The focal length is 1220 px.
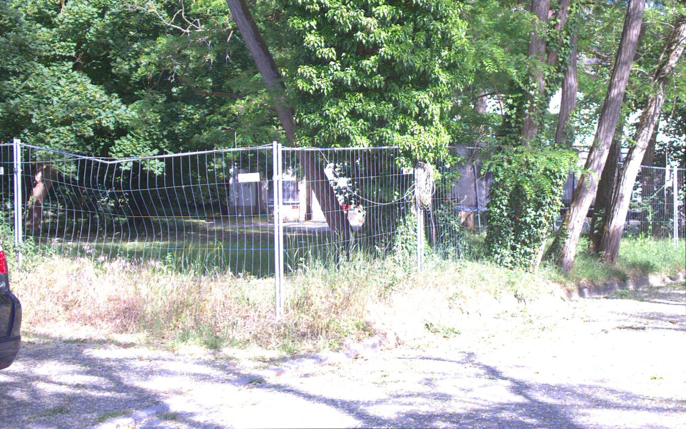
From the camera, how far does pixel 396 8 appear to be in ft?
48.3

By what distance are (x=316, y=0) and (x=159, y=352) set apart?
5.06 m

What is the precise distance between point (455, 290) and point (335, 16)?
3.73 meters

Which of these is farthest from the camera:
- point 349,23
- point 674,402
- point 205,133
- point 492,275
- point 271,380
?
point 205,133

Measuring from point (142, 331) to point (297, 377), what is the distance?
274cm

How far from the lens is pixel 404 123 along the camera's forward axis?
50.0 ft

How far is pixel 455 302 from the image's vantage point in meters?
14.6

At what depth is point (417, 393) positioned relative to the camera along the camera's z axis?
9490mm

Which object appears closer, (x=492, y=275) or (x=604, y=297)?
(x=492, y=275)

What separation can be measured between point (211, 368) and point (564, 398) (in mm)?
3308

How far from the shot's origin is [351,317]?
12768mm

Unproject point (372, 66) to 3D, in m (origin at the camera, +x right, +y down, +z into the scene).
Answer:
(0.39, -1.74, 14.89)

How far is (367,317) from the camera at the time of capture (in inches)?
504

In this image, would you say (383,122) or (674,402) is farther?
(383,122)

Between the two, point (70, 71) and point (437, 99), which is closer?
point (437, 99)

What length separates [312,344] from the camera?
39.4ft

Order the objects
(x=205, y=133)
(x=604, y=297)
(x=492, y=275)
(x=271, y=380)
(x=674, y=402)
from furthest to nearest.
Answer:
(x=205, y=133) → (x=604, y=297) → (x=492, y=275) → (x=271, y=380) → (x=674, y=402)

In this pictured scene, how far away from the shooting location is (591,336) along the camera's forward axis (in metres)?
13.3

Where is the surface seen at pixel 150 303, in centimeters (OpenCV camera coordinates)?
(-206, 100, 1324)

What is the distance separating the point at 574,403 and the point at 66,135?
22.8m

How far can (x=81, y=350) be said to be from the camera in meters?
11.7

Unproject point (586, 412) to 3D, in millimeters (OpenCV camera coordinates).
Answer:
(1752, 1433, 8731)

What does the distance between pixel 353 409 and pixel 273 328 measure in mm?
3853
